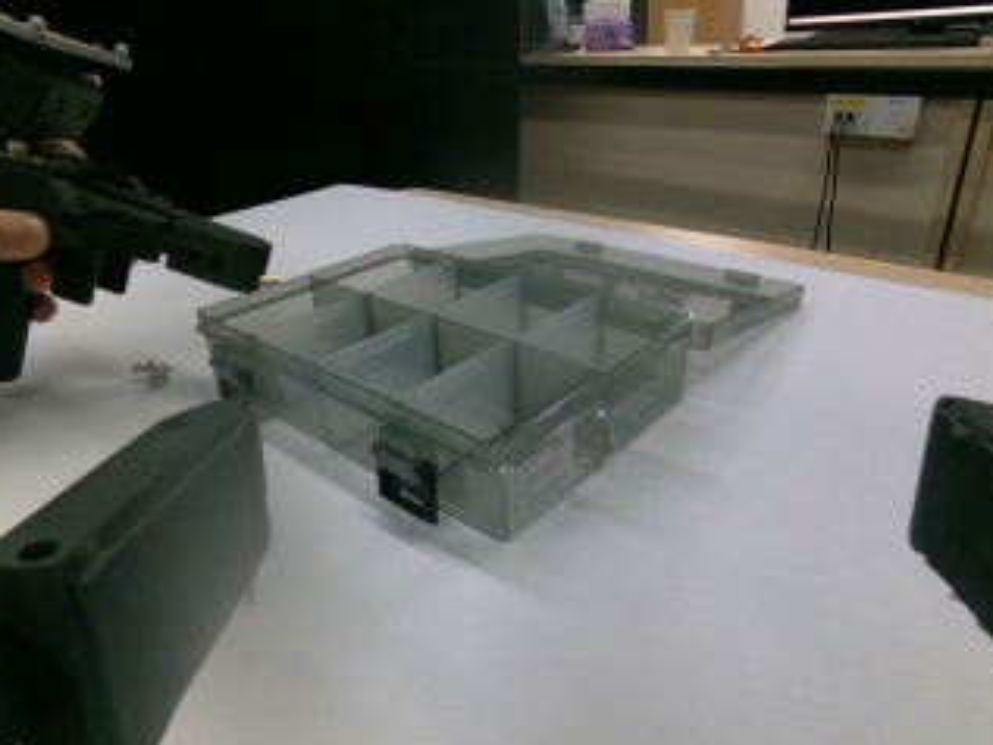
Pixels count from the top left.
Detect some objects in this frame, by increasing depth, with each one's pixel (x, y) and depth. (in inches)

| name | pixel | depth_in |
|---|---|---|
| clear plastic compartment box | [480, 386] | 10.3 |
| small metal screw | [155, 374] | 13.7 |
| white power outlet | [888, 117] | 51.8 |
| white power outlet | [853, 107] | 52.8 |
| purple tissue box | [606, 32] | 71.7 |

